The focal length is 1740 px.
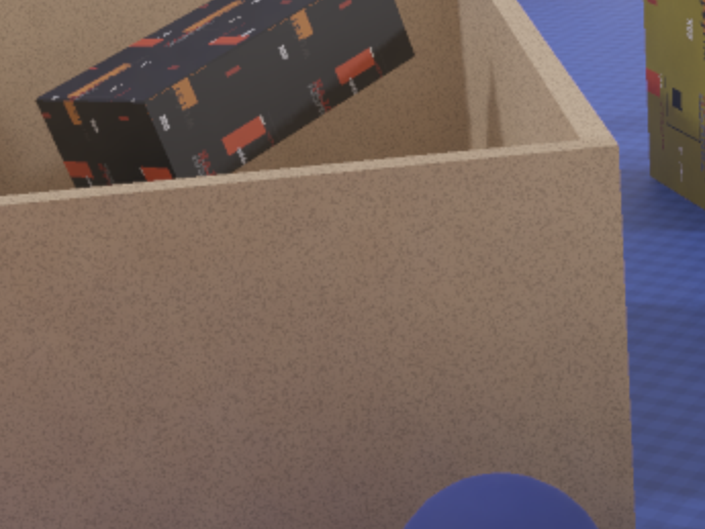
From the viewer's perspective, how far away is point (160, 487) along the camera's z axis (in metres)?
0.50

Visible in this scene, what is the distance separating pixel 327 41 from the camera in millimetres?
688

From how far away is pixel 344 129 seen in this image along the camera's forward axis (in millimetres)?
848

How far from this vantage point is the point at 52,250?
473 millimetres

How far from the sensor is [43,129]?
2.763 feet

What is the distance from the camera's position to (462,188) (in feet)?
1.55

